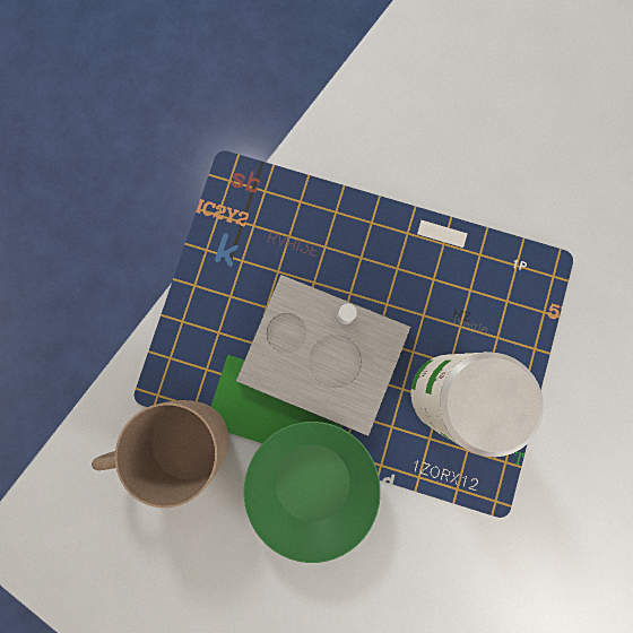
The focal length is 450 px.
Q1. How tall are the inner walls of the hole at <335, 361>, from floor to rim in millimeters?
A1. around 4 mm

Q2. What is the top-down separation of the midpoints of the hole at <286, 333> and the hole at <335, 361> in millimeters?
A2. around 52 mm

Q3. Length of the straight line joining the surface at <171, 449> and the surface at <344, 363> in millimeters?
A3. around 180 mm

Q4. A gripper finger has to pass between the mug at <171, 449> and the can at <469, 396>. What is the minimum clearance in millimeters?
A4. around 171 mm

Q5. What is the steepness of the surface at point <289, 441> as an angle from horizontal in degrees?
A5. around 48°

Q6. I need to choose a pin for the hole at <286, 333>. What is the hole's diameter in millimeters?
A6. around 38 mm

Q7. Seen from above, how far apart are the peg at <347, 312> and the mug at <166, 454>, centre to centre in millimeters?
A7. around 187 mm

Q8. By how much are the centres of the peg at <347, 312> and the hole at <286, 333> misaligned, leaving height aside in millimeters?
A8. around 58 mm

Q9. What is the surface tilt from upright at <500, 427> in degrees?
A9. around 90°

